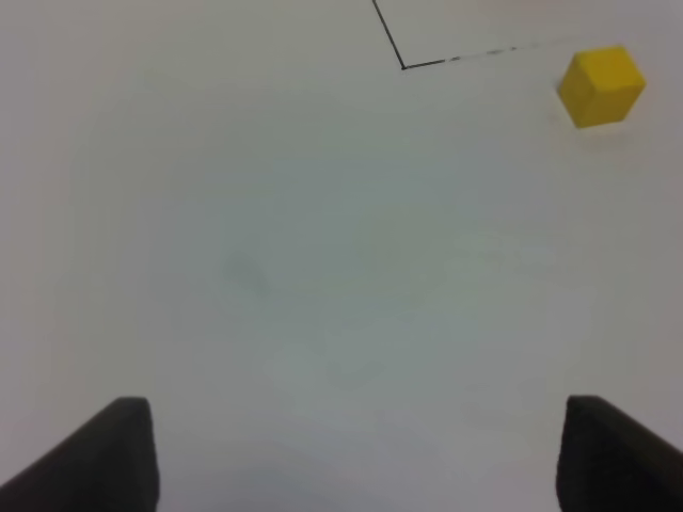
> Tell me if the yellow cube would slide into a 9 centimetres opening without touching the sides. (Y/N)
Y.
